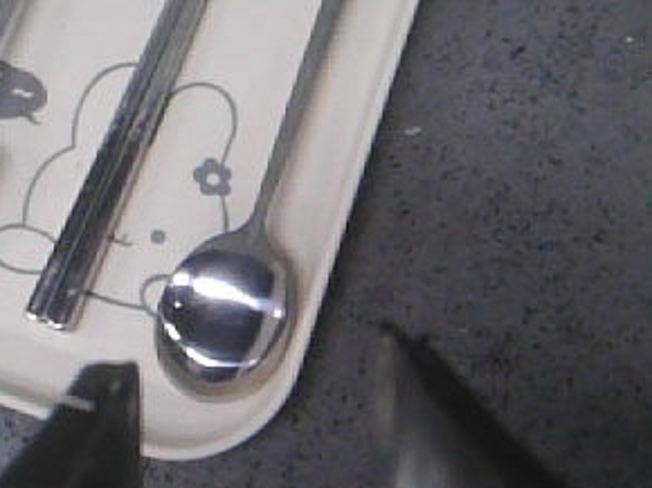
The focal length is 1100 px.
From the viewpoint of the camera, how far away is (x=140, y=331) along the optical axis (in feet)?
1.039

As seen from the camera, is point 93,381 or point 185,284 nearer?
point 93,381

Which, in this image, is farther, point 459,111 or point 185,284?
point 459,111

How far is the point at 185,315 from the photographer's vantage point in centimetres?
31.0

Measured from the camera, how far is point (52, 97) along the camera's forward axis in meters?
0.326

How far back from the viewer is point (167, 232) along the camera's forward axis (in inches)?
12.66

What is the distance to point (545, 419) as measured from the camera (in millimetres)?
319

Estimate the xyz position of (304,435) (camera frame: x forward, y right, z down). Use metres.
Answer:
(0.315, -0.006, 0.053)

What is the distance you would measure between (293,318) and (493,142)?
8.0cm

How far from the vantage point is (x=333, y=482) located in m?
0.313

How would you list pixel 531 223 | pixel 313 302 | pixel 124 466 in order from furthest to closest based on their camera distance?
pixel 531 223 > pixel 313 302 > pixel 124 466

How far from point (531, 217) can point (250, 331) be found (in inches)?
3.50

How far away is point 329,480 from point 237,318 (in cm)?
5.1

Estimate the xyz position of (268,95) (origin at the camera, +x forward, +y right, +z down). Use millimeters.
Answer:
(330, -17, -45)

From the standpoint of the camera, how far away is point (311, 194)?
0.325m

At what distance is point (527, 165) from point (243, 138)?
0.275ft

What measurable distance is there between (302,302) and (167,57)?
8.4 cm

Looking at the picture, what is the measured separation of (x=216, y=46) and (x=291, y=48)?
2.3cm

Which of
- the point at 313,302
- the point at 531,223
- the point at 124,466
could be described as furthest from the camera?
the point at 531,223

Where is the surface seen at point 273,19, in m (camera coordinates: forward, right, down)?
(0.334, -0.016, -0.069)

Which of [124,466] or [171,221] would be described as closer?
[124,466]

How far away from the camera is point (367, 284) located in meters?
0.323

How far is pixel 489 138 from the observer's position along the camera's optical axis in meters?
0.332
